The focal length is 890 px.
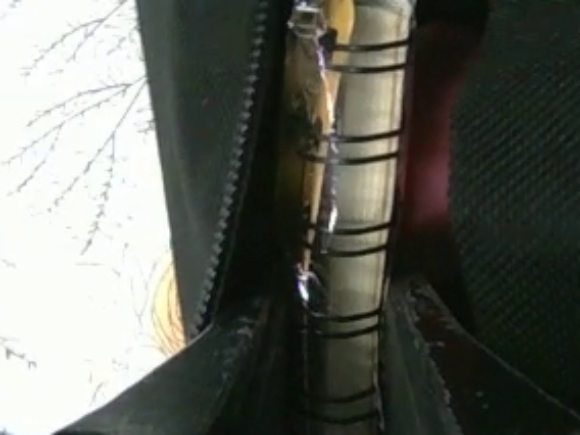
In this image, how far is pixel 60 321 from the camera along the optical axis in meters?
0.244

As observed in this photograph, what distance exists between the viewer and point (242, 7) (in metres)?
0.116

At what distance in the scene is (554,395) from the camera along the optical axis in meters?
0.104

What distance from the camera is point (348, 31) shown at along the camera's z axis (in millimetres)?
117

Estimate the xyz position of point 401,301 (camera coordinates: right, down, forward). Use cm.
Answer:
(1.5, 1.1, 11.9)

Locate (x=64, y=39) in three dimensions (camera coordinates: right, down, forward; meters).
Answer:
(-0.062, -0.049, 0.244)

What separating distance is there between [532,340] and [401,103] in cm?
3.6

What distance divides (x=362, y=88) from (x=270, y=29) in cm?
1.5

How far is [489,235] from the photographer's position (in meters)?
0.106

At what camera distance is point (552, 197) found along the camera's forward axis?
10.3 cm

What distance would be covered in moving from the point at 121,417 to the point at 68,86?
17.6 centimetres

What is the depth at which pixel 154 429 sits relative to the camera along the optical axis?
79 mm

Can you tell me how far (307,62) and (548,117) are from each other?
3.4cm

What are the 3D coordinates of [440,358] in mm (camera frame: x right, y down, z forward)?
(17, 16, 99)

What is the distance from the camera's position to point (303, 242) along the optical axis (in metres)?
0.126

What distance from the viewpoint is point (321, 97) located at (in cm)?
12.0

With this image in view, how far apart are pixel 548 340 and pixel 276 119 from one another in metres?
0.047
